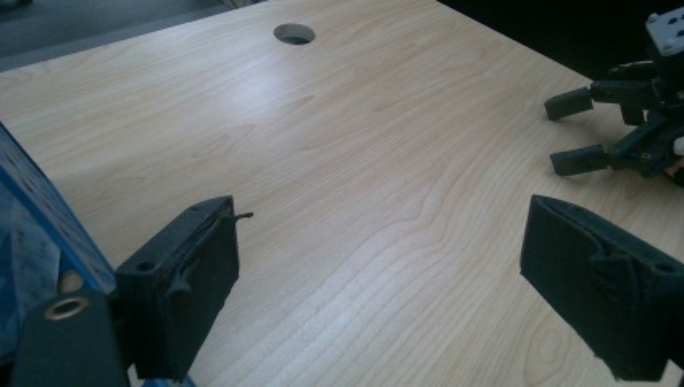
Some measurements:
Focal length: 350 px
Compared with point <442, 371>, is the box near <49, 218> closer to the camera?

Yes.

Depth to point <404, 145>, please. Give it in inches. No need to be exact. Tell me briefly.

The depth of point <404, 145> is 13 in.

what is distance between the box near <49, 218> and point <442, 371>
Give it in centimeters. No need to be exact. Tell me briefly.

The Euclidean distance from the box near <49, 218> to point <442, 371> measures 21 cm.

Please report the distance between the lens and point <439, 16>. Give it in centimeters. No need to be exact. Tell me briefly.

Along the camera's viewing axis, point <439, 16> is 50 cm out.

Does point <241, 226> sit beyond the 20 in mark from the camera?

No.

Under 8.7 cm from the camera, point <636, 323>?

Yes.

